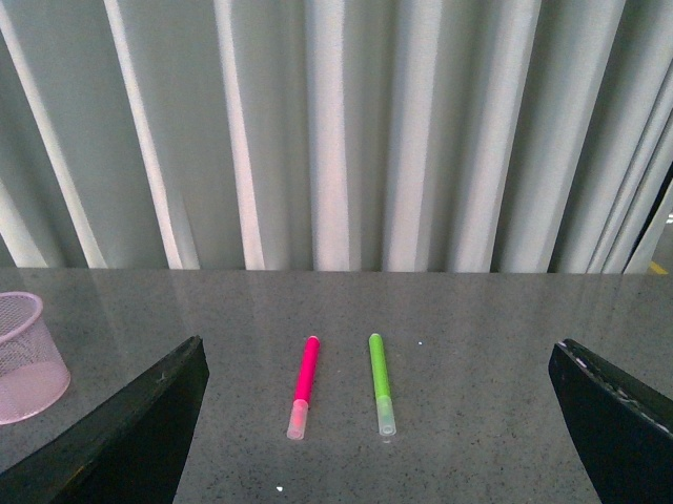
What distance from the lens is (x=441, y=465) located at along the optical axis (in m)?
0.365

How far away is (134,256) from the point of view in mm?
695

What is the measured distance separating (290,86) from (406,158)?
0.604 ft

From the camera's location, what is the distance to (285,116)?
0.580 m

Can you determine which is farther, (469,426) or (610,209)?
(610,209)

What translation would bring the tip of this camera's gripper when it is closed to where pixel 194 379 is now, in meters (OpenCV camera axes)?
(-0.040, 0.005, -0.007)

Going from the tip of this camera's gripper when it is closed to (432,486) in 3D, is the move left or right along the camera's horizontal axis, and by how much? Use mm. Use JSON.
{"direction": "right", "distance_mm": 73}

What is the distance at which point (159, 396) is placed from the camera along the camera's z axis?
0.078m

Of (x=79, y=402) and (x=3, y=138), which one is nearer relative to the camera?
(x=79, y=402)

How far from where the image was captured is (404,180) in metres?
0.588

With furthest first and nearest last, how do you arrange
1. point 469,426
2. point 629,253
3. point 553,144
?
1. point 629,253
2. point 553,144
3. point 469,426

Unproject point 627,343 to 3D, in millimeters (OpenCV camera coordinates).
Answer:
(357, 107, 510)

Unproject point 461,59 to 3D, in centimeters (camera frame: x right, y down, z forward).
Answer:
(15.8, -25.3, 53.1)

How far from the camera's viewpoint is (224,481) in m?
0.354

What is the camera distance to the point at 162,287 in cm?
62.6

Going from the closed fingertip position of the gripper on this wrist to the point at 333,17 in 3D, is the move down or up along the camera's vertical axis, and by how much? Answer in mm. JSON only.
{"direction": "up", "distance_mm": 299}

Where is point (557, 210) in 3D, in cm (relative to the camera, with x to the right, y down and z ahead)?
(31.5, -6.7, 59.4)

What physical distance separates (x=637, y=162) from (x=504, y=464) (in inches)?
17.00

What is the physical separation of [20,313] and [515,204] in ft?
2.068

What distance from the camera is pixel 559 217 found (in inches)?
23.80

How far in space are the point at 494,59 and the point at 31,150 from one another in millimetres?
652

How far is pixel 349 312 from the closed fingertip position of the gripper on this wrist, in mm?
473

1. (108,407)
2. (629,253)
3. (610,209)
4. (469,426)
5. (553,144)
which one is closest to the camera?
(108,407)

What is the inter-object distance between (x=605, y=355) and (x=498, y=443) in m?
0.209

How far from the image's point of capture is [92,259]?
66.8cm

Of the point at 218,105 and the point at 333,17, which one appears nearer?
the point at 333,17

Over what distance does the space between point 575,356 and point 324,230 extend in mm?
558
